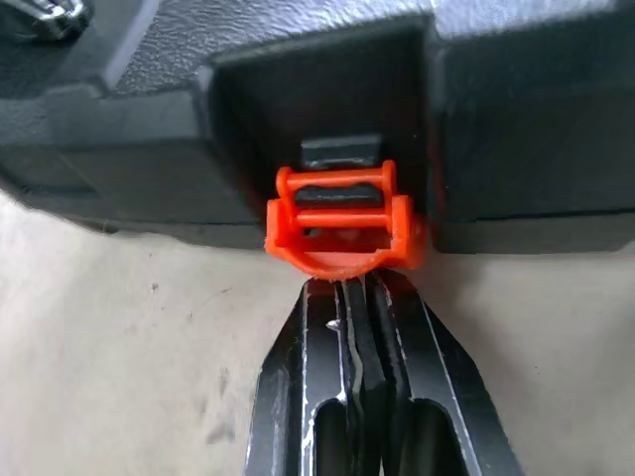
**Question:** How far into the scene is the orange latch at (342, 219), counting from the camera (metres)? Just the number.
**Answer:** 0.073

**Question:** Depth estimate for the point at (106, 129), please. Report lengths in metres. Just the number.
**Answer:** 0.074

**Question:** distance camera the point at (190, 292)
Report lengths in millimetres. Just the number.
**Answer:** 132

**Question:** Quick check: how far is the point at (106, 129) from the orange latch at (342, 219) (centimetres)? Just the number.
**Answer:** 4.8

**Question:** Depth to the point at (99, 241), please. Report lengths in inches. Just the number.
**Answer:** 6.2

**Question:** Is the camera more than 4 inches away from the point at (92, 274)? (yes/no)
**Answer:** Yes.

